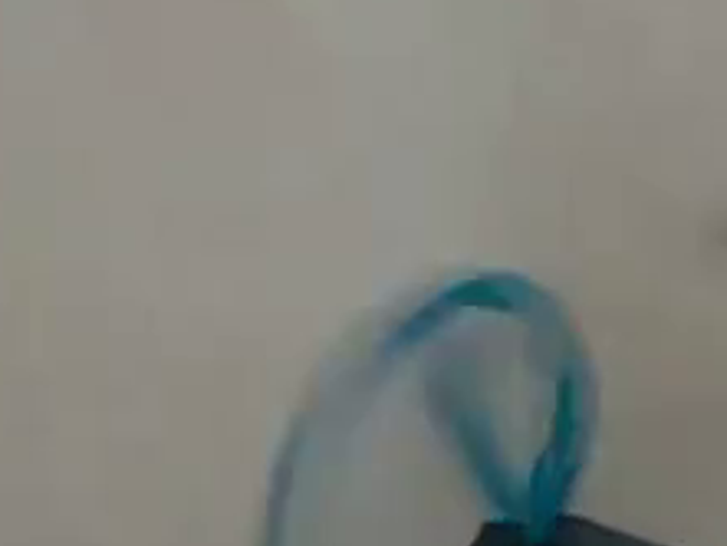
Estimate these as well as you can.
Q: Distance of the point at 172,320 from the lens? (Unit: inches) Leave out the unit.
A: 5.3
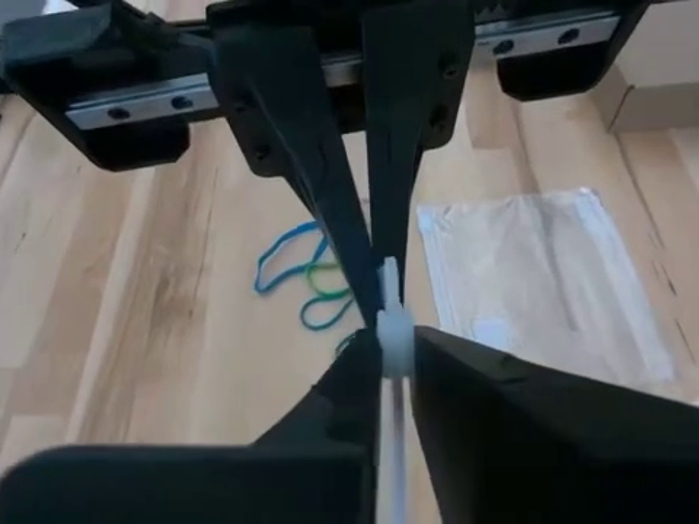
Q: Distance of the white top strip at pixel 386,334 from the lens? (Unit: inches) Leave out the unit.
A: 4.0
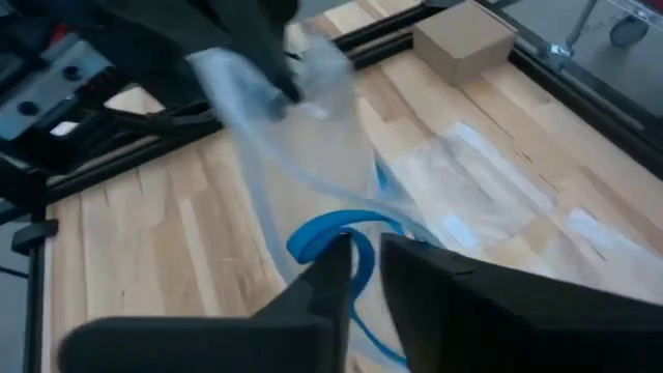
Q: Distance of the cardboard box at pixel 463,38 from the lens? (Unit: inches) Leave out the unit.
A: 19.2
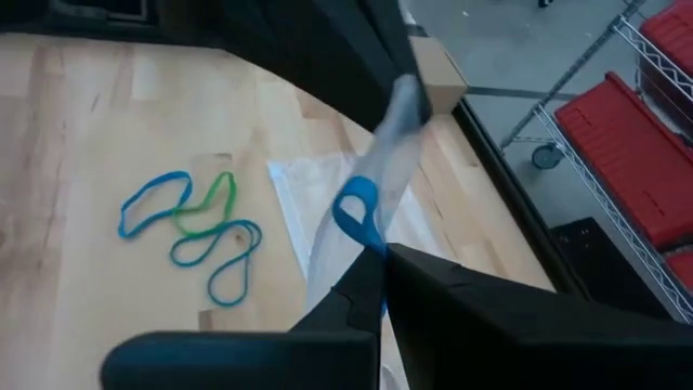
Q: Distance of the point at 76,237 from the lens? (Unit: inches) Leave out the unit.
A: 10.7
